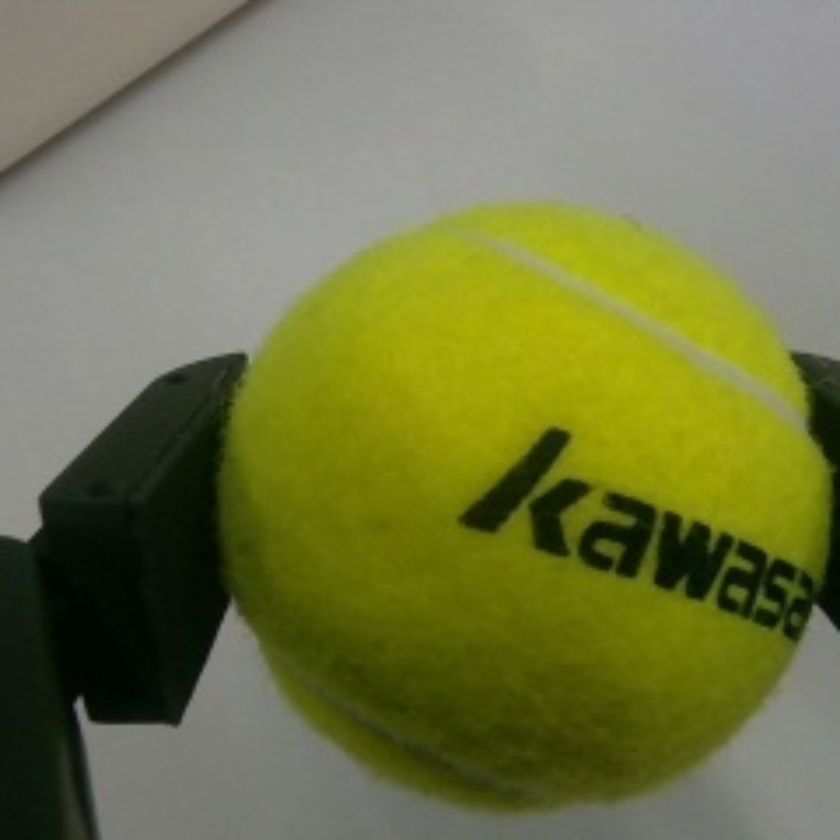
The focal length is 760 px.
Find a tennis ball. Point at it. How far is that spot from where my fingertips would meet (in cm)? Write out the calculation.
Where the fingertips would meet: pixel (513, 463), depth ≈ 11.2 cm
Tennis ball: pixel (523, 481), depth ≈ 6.4 cm
Forward = object depth - fingertip depth = 6.4 - 11.2 = -4.8 cm
Right of the fingertips ≈ -0.3 cm
Down from the fingertips ≈ -0.1 cm
Total distance = √(forward² + right² + down²) = √((-4.8)² + (-0.3)² + (-0.1)²) = 4.8 cm
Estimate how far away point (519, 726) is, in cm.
6.5
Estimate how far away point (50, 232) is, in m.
0.259
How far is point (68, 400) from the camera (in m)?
0.238
